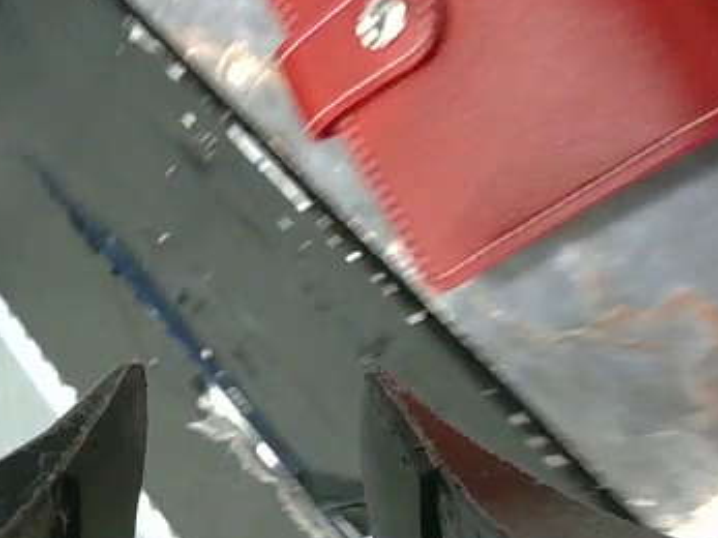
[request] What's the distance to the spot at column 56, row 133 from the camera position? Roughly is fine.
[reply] roughly 0.25 m
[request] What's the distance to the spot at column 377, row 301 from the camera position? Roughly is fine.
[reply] roughly 0.20 m
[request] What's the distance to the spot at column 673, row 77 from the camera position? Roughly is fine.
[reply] roughly 0.14 m
